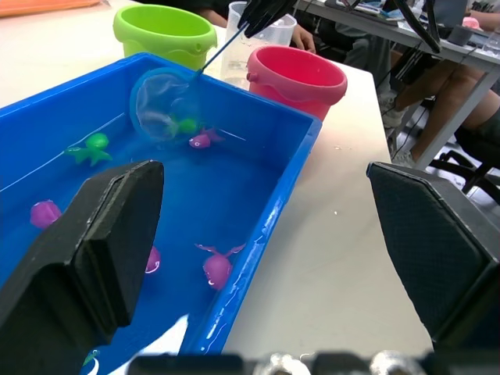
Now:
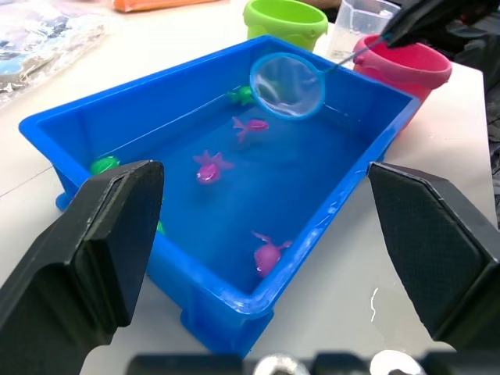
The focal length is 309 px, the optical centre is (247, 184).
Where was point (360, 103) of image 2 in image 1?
[260, 127]
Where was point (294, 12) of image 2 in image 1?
[178, 23]
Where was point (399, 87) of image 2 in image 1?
[299, 105]
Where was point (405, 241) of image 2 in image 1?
on the gripper
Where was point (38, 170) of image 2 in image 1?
out of view
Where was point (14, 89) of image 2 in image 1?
out of view
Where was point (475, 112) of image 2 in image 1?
[371, 118]
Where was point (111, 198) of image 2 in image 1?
on the gripper
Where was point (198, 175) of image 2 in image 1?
hidden
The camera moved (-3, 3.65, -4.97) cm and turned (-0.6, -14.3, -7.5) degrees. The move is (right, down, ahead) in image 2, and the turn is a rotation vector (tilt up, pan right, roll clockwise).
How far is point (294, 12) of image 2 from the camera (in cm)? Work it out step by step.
Same point in image 1: (178, 23)
Lens distortion: small
Without the rotation = (178, 23) rotated by (0.6, 14.3, 7.5) degrees = (277, 19)
Disparity in x = 277 - 294 = -17 px
Pixels from centre = 277 - 247 = 30 px
Depth = (focal length * move right - pixels from centre * move ahead) / disparity = (309 * (-3) - 30 * (-4.97)) / (-17) = (-927 - (-149.1)) / (-17) = -777.9 / (-17) = 45.8 cm
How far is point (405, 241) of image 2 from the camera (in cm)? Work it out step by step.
Same point in image 1: it moves with the camera, so can't triangulate
Estimated depth ~ 7.8 cm
